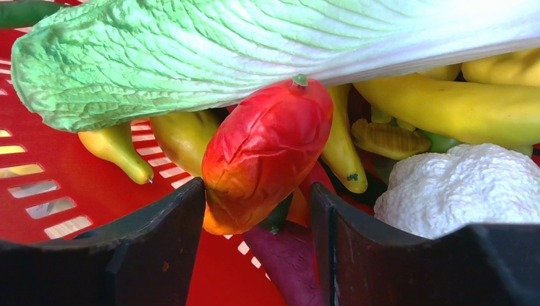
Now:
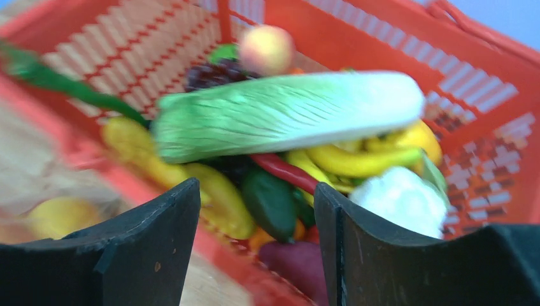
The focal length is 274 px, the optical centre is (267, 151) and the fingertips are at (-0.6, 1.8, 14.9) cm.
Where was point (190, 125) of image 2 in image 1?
[63, 85]
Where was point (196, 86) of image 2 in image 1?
out of view
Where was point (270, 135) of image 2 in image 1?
[212, 89]
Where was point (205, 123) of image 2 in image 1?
[84, 80]
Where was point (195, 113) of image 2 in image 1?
[62, 61]
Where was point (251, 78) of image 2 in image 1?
out of view
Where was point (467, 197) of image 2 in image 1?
out of view
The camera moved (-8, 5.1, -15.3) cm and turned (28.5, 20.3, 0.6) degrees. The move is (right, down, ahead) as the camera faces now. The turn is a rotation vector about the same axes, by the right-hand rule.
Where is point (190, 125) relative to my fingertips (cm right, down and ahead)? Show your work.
Same point in image 1: (63, 85)
Lens distortion: small
Corrected for the turn = (63, 85) rotated by (-28.5, -20.3, -0.6) degrees = (-156, 232)
Disparity in x = -156 − 190 = -346 px
Pixels from centre = -156 − 267 = -423 px
Depth = (focal length × move right − pixels from centre × move ahead) / disparity = (274 × (-8) − (-423) × (-15.3)) / (-346) = (-2192 − 6471.9) / (-346) = -8663.9 / (-346) = 25.0 cm
Right of the camera = (x − centre x) × depth / focal length = (190 − 267) × 25.0 / 274 = -7.0 cm
Down from the camera = (y − centre y) × depth / focal length = (125 − 151) × 25.0 / 274 = -2.4 cm
From the fingertips = (right, down, depth) − fingertips = (-7.0, -2.4, 25.0) − (-0.6, 1.8, 14.9) = (-6.4, -4.2, 10.1) cm
Between the fingers? no
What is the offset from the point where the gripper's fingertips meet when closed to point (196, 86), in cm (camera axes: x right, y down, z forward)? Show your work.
Same point in image 1: out of view, so can't triangulate
Depth ≈ 35.4 cm
Right of the camera = (x − centre x) × depth / focal length = (196 − 267) × 35.4 / 274 = -9.2 cm
Down from the camera = (y − centre y) × depth / focal length = (86 − 151) × 35.4 / 274 = -8.4 cm
From the fingertips = (right, down, depth) − fingertips = (-9.2, -8.4, 35.4) − (-0.6, 1.8, 14.9) = (-8.6, -10.2, 20.5) cm
Between the fingers? no
